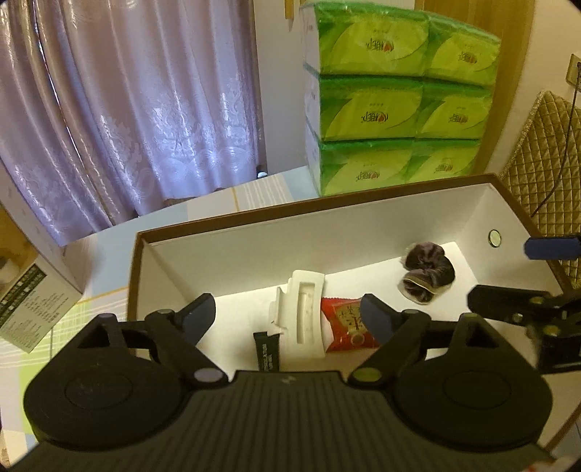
Between point x=73, y=254 and point x=506, y=211, what's closest to the camera?
point x=506, y=211

Can you tell how far the box near x=232, y=218 is from the camera in centimetres? If it isn't there, say 'None'.
19.2 cm

Could you check which is nearer to the camera, point x=468, y=242 or point x=368, y=226?
point x=368, y=226

